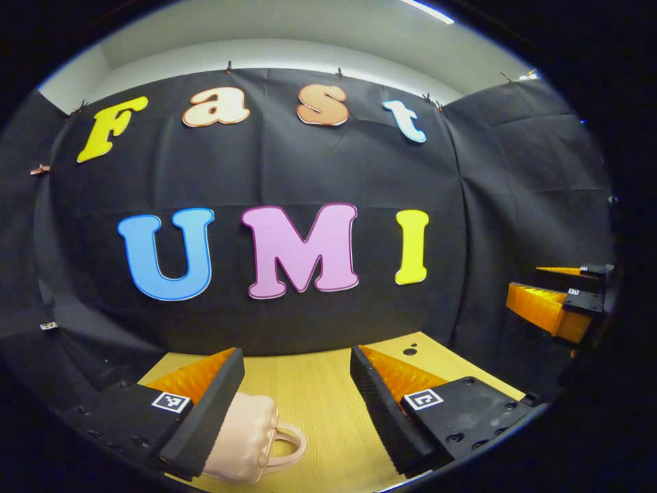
Q: How far is the wooden table at pixel column 323, row 396 from where the picture was taken (centimeters)? No need to be exact. Answer in JSON.
A: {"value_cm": 52}
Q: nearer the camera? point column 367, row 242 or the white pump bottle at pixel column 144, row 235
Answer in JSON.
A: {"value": null}
